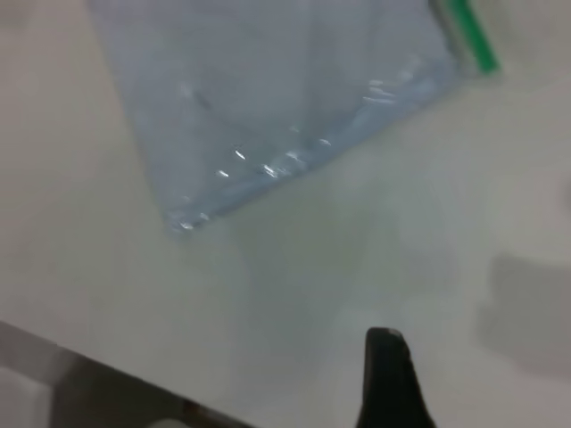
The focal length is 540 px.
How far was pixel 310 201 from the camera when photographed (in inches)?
13.28

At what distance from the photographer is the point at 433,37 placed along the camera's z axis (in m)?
0.302

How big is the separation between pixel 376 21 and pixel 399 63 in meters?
0.028

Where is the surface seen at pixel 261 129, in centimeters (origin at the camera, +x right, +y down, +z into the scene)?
(-1.2, -5.7, 34.8)

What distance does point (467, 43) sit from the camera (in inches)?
11.59

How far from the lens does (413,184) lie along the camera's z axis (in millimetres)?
310

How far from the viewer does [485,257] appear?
29.6 centimetres

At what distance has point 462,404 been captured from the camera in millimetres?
304

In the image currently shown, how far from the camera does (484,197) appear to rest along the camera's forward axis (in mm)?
295

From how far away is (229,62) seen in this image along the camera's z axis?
13.99 inches

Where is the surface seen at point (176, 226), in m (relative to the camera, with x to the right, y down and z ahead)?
(-0.073, 0.005, 0.381)

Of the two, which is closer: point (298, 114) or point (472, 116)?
point (472, 116)

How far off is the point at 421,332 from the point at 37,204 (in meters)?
0.311

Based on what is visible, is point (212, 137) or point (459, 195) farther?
point (212, 137)

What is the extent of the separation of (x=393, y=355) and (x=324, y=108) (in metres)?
0.241

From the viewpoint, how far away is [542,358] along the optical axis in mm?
286

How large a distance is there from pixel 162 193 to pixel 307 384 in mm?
163

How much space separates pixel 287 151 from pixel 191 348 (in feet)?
0.507

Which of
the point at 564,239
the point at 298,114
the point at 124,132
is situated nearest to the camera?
the point at 564,239

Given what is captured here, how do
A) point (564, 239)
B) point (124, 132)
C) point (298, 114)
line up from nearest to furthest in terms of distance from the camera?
point (564, 239), point (298, 114), point (124, 132)

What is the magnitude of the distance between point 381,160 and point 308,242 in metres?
0.068

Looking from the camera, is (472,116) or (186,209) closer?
(472,116)

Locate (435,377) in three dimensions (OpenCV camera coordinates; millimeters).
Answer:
(88, 90, 310)
